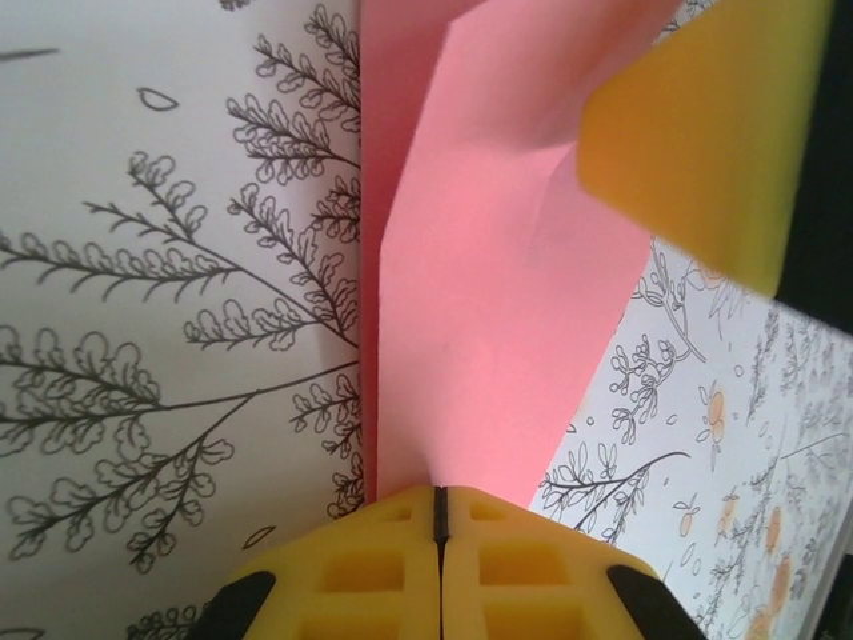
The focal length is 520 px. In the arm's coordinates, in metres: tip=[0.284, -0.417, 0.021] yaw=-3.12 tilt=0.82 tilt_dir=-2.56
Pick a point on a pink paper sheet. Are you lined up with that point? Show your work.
Pink paper sheet: pixel (504, 274)
Going straight down, the gripper lands at: (425, 504)
Offset right in the image ≈ 0.018 m
Offset up in the image ≈ 0.044 m
Image right, in the arm's axes = (cos(yaw), sin(yaw)) = (cos(-3.12), sin(-3.12)) = (-1.000, -0.022)
Image up, in the arm's axes = (-sin(yaw), cos(yaw)) = (0.022, -1.000)
Move = offset right · image right + offset up · image up = 0.018 · (-1.000, -0.022) + 0.044 · (0.022, -1.000) = (-0.017, -0.044) m
Target = tip + move = (0.284, -0.417) + (-0.017, -0.044) = (0.267, -0.461) m
Length of the move = √((-0.017)² + (-0.044)²) = 0.047 m
Lined up (within 0.02 m)? 0.047 ≥ 0.02, so no
